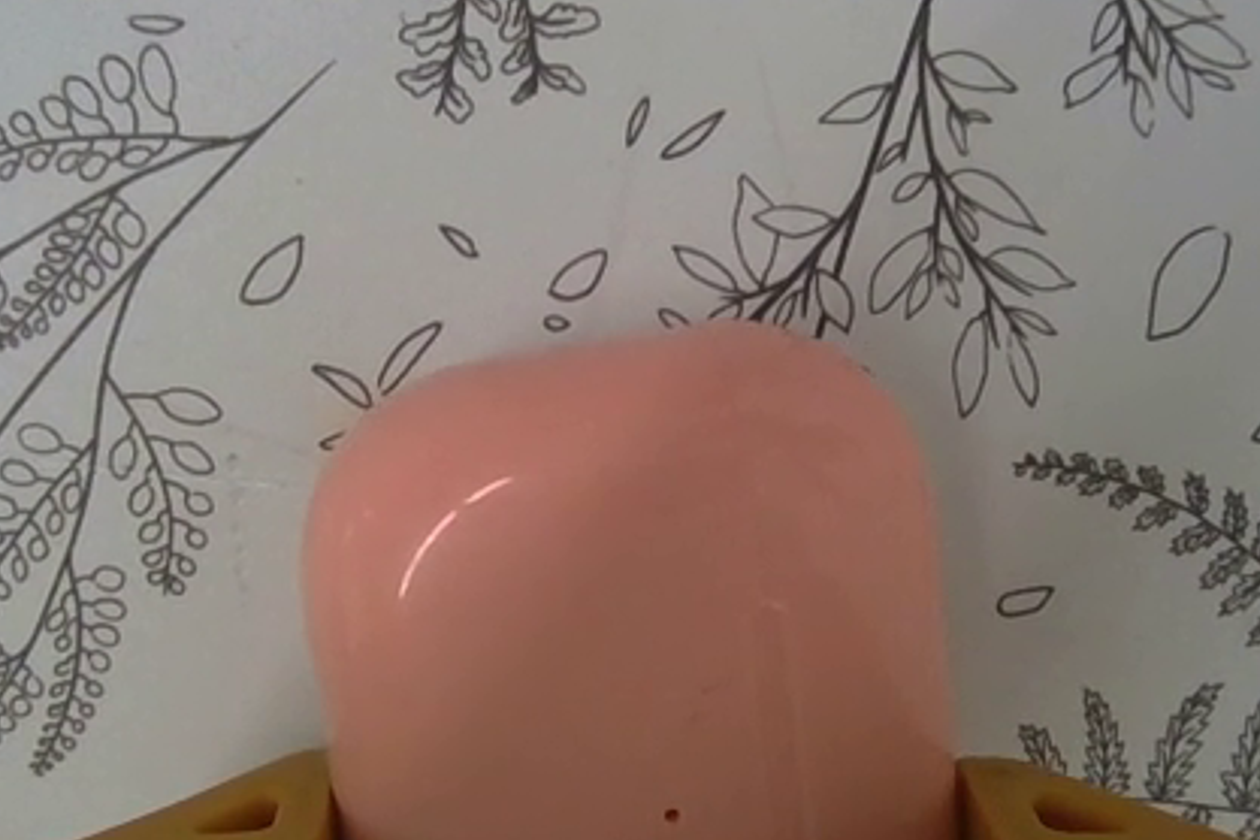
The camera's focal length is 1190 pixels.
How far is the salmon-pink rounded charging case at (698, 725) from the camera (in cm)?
8.2
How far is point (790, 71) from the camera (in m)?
0.093
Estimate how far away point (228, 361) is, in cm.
9.2
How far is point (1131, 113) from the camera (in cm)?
9.6
